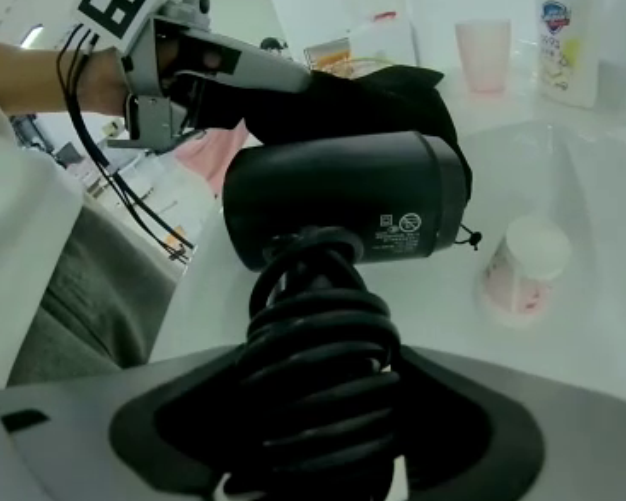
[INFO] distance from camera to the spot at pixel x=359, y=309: 9.7 cm
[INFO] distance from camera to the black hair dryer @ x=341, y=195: 11.6 cm
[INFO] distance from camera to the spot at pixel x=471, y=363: 8.2 cm
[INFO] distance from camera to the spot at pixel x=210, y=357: 9.5 cm
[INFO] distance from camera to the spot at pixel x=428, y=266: 26.9 cm
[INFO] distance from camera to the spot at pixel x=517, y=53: 24.5 cm
